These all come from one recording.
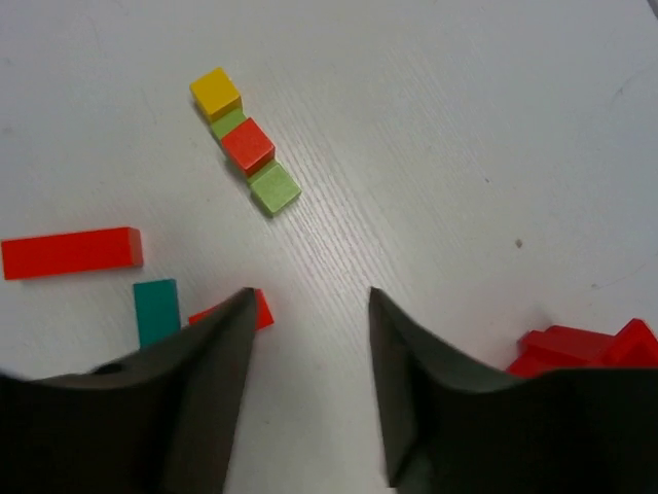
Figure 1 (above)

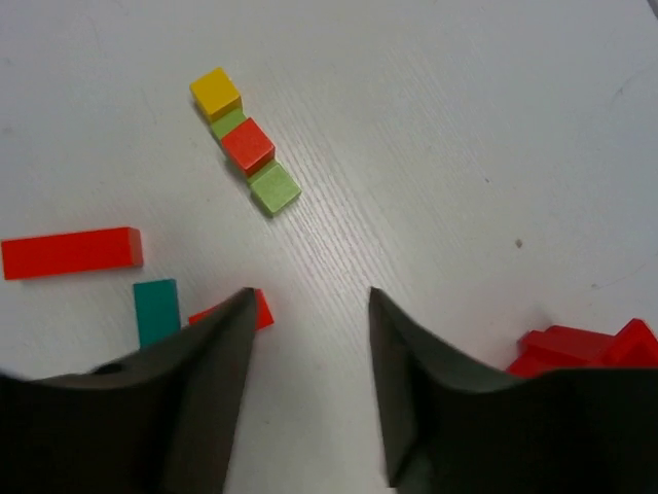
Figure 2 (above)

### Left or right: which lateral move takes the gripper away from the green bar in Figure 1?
right

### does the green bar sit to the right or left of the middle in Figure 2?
left

